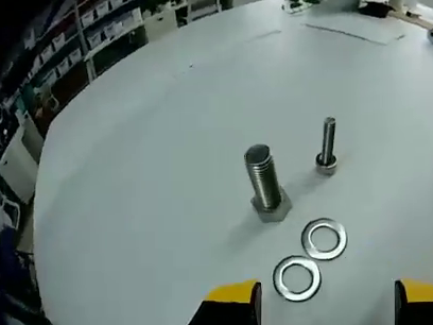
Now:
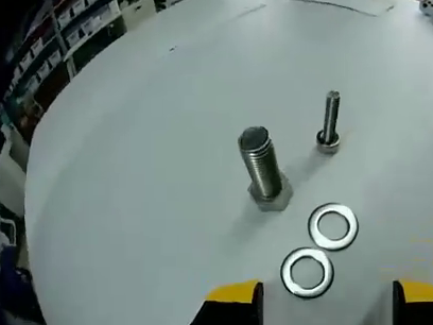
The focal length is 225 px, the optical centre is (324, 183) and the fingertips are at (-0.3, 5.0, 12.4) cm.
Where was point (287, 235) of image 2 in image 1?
[282, 244]
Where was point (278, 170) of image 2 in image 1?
[277, 184]
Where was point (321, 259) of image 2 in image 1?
[310, 267]
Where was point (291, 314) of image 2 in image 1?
[283, 317]
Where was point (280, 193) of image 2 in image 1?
[280, 206]
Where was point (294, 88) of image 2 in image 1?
[300, 112]
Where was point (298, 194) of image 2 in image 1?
[297, 207]
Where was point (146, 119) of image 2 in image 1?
[162, 129]
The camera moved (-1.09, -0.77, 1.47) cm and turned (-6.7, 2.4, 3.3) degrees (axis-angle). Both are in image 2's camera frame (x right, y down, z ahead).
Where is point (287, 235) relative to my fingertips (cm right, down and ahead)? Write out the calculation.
Match in image 1: (282, 244)
Lens distortion: too large to triangulate
Depth by eye: about 15.8 cm
Right of the camera = (x - centre x) * depth / focal length = (287 - 324) * 15.8 / 225 = -2.6 cm
Down from the camera = (y - centre y) * depth / focal length = (235 - 183) * 15.8 / 225 = 3.7 cm
From the fingertips = (right, down, depth) - fingertips = (-2.6, 3.7, 15.8) - (-0.3, 5.0, 12.4) = (-2.3, -1.3, 3.4) cm
Is that point where the fingertips would close? no
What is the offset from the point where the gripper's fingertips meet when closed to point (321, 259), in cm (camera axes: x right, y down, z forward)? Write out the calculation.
Match in image 1: (310, 267)
Lens distortion: too large to triangulate
Depth by eye: about 14.9 cm
Right of the camera: about -0.2 cm
Down from the camera: about 5.2 cm
From the fingertips = (right, down, depth) - fingertips = (-0.2, 5.2, 14.9) - (-0.3, 5.0, 12.4) = (0.1, 0.2, 2.5) cm
Is that point where the fingertips would close? no
